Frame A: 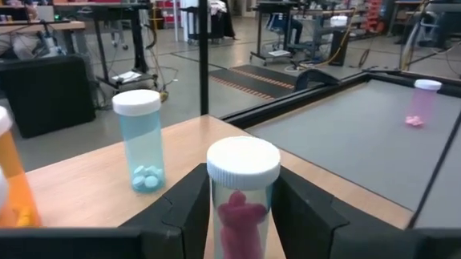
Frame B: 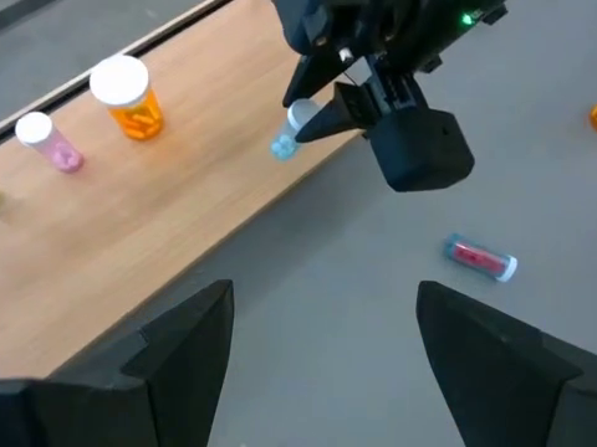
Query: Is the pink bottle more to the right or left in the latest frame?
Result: left
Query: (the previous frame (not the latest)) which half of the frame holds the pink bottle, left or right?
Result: right
